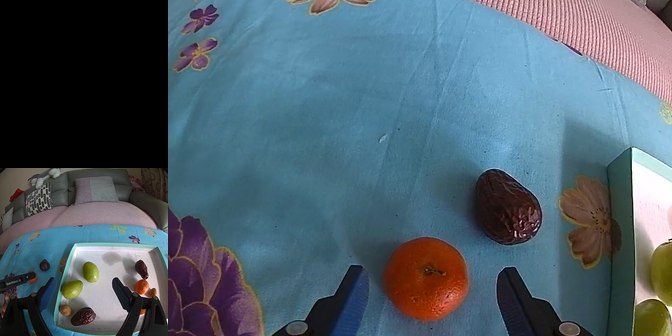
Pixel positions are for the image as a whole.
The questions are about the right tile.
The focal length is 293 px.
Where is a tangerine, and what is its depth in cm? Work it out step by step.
Location: (425, 279)
Edges: (390, 256), (462, 301)
Span in pixels = sqrt((462 - 390)**2 + (301 - 256)**2) = 85 px
Real span ~ 3.8 cm
Depth = focal length * real span / span in pixels = 293 * 3.8 / 85 = 13.1 cm
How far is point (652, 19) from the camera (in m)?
0.45
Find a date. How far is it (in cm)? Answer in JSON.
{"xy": [507, 213], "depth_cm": 14.3}
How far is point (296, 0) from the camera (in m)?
0.21
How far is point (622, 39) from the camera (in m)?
0.33
